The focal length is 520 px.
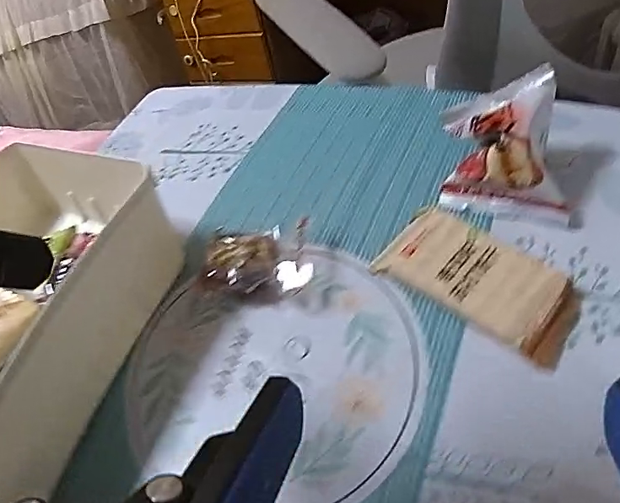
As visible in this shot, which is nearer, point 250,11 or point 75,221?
point 75,221

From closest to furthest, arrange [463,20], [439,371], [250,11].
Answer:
[439,371] → [463,20] → [250,11]

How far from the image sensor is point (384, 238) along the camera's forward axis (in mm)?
361

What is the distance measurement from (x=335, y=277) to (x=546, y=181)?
15.7 centimetres

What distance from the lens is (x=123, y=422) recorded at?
1.046ft

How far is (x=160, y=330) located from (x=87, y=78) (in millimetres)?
1480

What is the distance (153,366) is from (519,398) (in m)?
0.237

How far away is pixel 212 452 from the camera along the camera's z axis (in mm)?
91

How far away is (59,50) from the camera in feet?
4.889

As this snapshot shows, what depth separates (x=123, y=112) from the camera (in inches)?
62.16

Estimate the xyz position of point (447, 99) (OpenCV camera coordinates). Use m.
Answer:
(0.123, -0.141, 0.452)

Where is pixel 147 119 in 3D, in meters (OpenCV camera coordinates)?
(-0.195, -0.148, 0.568)

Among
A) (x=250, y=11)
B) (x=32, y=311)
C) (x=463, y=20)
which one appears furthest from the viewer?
(x=250, y=11)

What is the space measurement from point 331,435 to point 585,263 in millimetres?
197

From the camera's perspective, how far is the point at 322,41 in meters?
0.530

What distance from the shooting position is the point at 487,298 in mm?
294

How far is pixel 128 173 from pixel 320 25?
0.970 ft

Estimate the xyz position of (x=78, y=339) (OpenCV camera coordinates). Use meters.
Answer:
(-0.150, 0.054, 0.302)

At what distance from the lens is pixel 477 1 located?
1.340 ft

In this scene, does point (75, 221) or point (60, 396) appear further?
point (75, 221)

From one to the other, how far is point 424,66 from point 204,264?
0.675m

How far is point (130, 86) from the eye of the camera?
149.1cm

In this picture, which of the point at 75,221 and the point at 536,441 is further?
the point at 75,221
